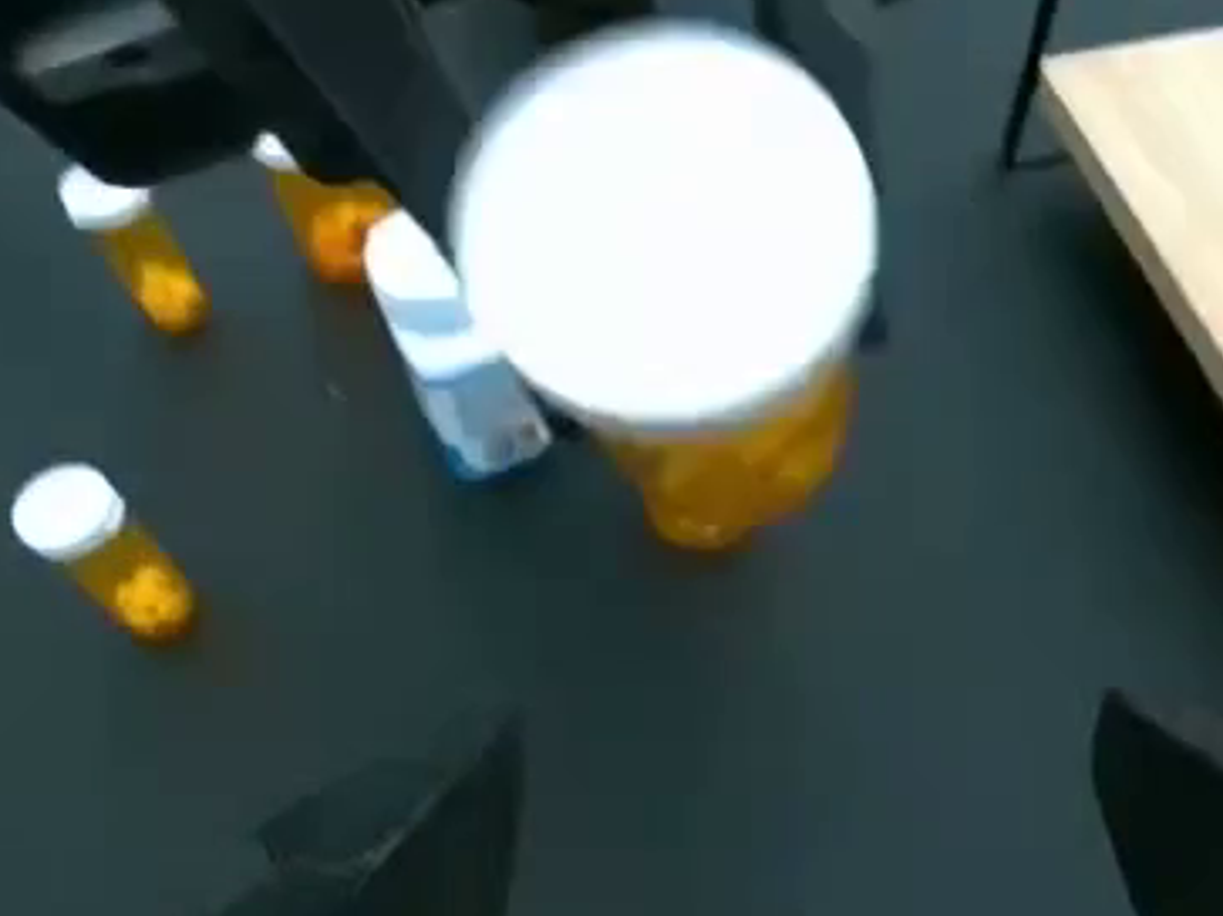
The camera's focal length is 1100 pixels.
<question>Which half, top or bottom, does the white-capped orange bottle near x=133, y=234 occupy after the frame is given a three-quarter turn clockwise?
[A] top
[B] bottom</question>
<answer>[B] bottom</answer>
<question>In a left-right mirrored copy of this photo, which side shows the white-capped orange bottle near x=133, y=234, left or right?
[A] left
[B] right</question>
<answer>[B] right</answer>
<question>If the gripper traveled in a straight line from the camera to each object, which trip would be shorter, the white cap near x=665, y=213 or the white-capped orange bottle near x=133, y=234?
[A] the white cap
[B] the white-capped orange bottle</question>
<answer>[A] the white cap</answer>
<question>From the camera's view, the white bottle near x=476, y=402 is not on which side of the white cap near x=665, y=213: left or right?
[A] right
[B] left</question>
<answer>[A] right</answer>
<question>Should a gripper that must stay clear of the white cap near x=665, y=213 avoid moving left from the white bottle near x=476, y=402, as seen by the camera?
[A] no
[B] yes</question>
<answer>[A] no</answer>
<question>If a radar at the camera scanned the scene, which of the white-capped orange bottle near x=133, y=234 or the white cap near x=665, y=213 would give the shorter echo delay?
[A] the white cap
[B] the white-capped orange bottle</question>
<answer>[A] the white cap</answer>
